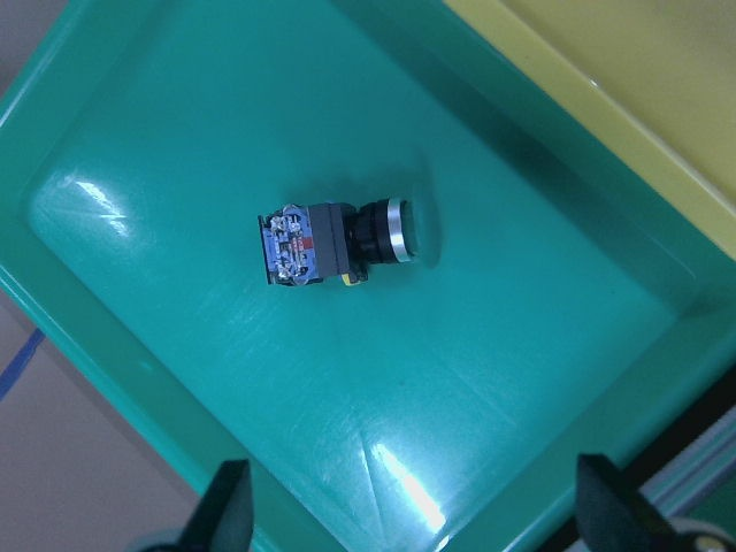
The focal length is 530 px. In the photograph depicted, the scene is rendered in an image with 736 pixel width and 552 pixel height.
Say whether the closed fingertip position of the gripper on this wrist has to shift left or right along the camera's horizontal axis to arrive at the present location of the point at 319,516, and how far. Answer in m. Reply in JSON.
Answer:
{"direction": "left", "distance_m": 0.038}

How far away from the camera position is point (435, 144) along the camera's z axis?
253mm

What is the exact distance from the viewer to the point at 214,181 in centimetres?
27.4

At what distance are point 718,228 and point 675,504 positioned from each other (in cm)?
10.4

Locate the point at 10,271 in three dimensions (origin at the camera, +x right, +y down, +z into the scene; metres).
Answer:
(-0.185, -0.002, 0.274)

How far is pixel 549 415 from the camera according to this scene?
0.819ft

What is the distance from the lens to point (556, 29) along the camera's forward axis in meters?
0.241

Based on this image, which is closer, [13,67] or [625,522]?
[625,522]

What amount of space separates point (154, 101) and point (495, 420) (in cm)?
23.5

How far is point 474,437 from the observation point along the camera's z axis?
25.6 cm

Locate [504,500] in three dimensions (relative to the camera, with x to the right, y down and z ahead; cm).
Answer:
(6.3, 10.6, 25.2)

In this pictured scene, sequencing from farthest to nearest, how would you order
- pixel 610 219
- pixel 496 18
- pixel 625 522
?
pixel 610 219, pixel 496 18, pixel 625 522

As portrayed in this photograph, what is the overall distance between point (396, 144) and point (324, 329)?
0.318 ft

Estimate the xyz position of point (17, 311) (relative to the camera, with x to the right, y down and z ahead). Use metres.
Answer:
(-0.199, 0.020, 0.300)

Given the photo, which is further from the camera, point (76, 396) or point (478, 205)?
point (76, 396)

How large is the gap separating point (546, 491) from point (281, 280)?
15.1 cm

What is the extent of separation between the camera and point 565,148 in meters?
0.237

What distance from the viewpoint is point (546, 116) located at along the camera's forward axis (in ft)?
0.754

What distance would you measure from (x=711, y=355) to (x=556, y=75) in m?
0.129

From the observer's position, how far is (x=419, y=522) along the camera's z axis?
0.263 meters

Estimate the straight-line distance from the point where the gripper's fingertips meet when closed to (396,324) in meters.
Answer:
0.106

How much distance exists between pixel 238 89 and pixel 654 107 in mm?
196

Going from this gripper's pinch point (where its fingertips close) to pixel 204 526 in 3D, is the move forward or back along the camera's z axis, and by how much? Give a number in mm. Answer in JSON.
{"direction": "back", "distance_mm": 48}

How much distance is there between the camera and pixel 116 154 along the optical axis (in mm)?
284

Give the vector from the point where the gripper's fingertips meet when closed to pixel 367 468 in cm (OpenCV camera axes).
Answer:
(-1.3, 3.8, 10.6)

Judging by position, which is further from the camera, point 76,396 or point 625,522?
point 76,396

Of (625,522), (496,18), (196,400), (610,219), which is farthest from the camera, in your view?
(196,400)
